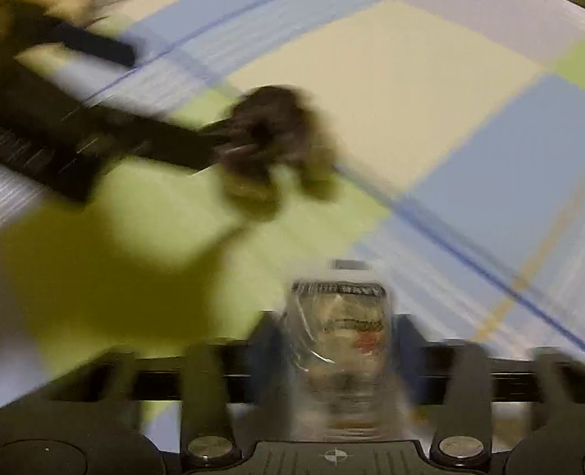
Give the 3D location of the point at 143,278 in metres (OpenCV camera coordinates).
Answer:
(-0.058, 0.016, 0.160)

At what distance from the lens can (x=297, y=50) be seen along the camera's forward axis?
23.8cm

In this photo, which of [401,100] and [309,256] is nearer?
[309,256]

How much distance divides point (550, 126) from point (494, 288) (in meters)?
0.107

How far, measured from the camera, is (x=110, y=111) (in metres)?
0.114

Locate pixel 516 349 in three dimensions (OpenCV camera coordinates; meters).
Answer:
(0.077, 0.040, 0.132)

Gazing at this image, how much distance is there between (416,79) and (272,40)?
9.3 cm

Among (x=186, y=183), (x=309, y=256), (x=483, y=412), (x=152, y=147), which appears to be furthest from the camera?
(x=186, y=183)

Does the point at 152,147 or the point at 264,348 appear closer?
the point at 264,348

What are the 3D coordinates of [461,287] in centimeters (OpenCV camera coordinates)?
(6.1, 1.9, 14.7)

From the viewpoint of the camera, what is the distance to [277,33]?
251 millimetres

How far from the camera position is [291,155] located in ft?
0.582

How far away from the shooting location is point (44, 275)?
0.164 metres

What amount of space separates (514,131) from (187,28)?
8.69 inches

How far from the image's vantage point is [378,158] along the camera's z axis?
185 mm

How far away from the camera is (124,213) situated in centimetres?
17.9

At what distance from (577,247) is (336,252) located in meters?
0.102

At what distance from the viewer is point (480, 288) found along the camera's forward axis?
5.76 inches

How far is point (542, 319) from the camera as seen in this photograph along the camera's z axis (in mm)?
136

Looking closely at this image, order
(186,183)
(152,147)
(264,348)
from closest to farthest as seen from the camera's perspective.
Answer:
(264,348)
(152,147)
(186,183)

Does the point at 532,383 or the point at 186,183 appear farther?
the point at 186,183

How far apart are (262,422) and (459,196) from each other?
0.119 m

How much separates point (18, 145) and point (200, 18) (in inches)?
8.65
